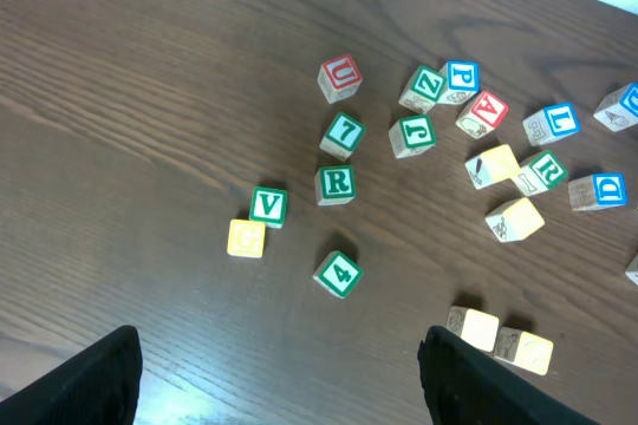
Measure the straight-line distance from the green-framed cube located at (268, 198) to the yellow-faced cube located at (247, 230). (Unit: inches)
1.3in

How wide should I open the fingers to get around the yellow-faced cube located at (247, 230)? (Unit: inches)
1.2in

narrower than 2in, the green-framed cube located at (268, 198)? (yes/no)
Yes

